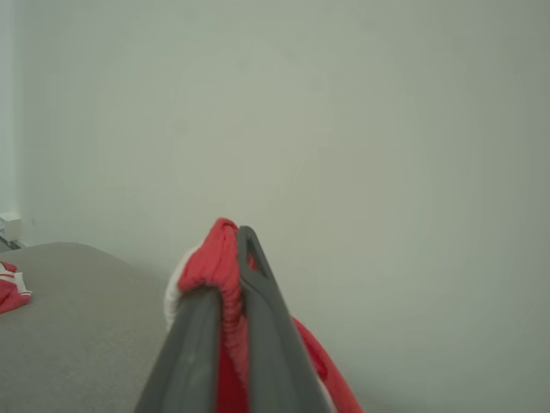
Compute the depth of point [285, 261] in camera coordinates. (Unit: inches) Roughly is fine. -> 22
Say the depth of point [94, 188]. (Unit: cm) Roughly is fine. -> 74
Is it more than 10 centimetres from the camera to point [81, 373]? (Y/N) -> Y.
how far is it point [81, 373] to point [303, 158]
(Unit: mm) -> 438
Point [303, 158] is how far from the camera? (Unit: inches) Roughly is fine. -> 20
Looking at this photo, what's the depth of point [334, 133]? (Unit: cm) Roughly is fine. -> 49
